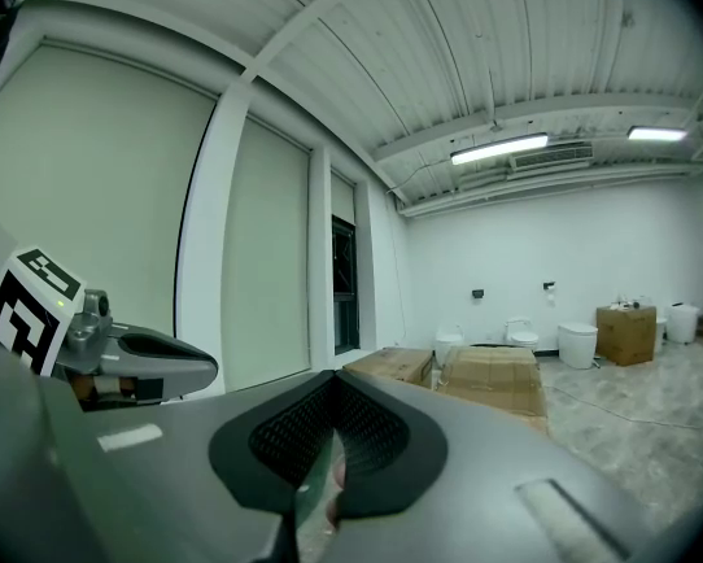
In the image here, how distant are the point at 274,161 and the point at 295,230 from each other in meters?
0.609

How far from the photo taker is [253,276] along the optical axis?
1.214 metres

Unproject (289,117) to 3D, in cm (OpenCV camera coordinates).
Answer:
(-50.1, -138.8, 132.3)

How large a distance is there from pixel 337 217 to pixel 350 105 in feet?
3.807

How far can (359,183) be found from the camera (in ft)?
7.879

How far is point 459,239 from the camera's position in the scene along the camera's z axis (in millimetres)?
2918

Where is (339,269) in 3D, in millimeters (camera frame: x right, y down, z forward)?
(-144, -145, 2299)

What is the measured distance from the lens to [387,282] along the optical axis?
2.456 m

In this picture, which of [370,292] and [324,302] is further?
[370,292]

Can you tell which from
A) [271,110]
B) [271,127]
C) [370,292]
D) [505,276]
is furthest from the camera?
[505,276]

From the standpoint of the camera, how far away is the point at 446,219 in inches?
119.86

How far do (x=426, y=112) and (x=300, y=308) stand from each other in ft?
7.462

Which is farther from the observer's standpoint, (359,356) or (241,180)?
(359,356)

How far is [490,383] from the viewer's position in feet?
2.726

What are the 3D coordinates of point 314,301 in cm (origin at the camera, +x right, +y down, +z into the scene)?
(-30.0, 16.4, 157.7)

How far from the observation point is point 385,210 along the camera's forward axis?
106.27 inches

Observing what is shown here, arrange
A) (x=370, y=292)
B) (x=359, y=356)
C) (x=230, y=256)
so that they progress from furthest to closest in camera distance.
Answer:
(x=370, y=292), (x=359, y=356), (x=230, y=256)

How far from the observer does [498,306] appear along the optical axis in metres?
2.540

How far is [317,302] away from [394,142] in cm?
200.0

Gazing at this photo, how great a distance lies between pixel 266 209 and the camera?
1.329 meters

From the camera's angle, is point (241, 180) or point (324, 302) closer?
point (241, 180)

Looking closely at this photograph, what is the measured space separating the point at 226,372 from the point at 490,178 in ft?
11.939

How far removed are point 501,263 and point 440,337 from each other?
1.442 metres
